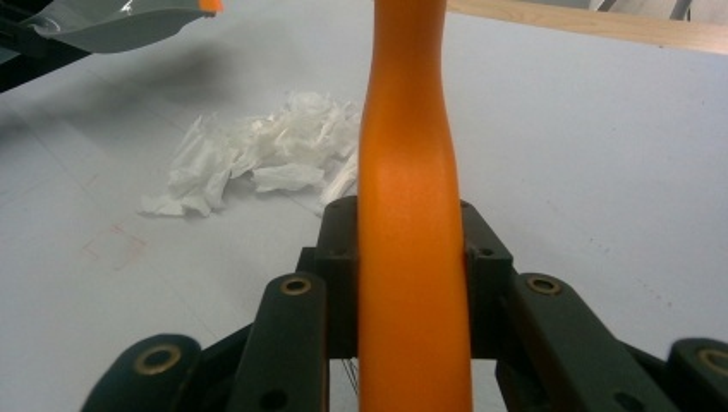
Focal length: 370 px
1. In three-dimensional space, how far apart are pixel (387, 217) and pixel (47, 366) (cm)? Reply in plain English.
About 23.0 cm apart.
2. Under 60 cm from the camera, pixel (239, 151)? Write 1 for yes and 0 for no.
1
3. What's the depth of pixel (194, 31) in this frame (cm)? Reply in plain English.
I'd say 49.8 cm.
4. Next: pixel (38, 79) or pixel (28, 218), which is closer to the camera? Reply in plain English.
Pixel (28, 218) sits closer.
